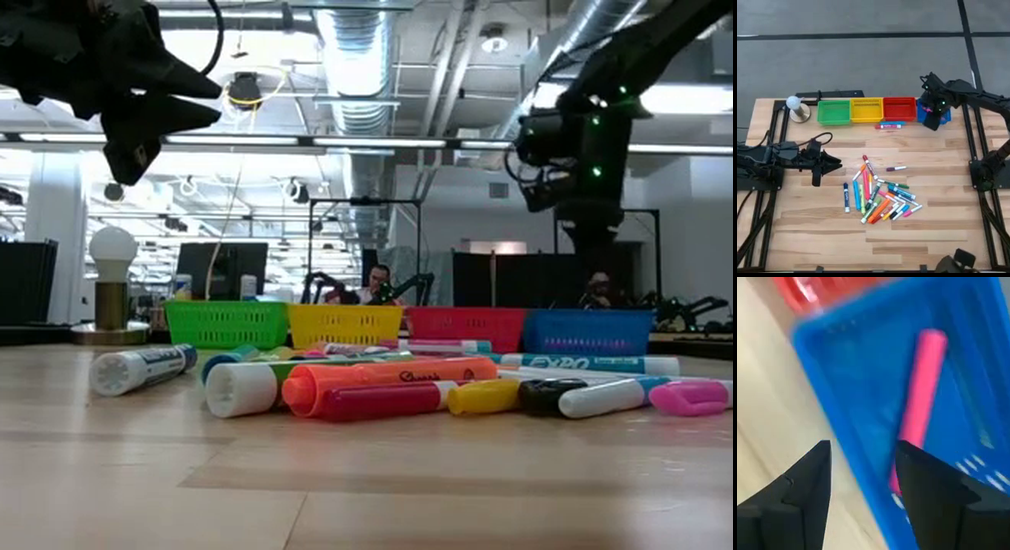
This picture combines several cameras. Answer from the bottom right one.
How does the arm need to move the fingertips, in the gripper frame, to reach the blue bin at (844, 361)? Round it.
0in left, 1in up, 4in forward

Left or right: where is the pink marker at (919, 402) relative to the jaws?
right

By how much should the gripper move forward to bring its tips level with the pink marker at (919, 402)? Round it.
3in

